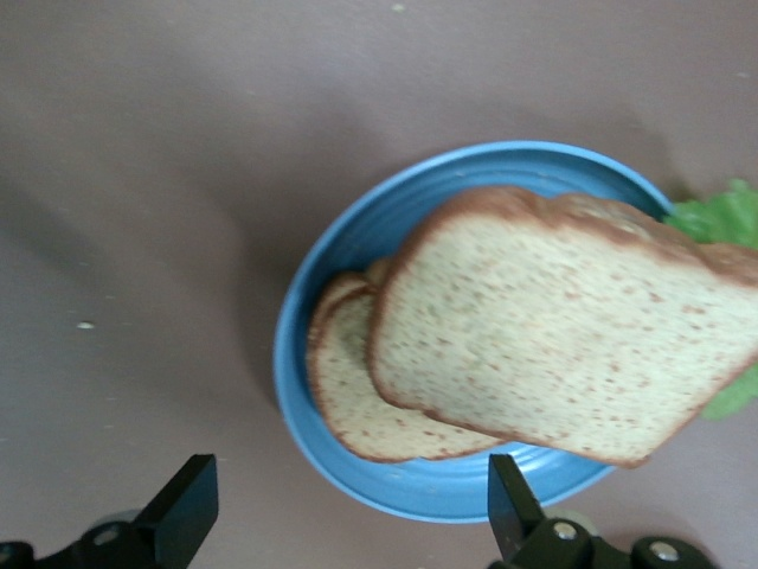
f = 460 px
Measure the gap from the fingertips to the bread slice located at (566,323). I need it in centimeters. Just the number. 8.9
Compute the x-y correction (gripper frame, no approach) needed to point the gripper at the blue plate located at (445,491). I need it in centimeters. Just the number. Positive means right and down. [4.5, 5.7]
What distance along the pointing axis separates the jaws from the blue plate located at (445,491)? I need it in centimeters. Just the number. 8.4
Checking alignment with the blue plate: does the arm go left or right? right
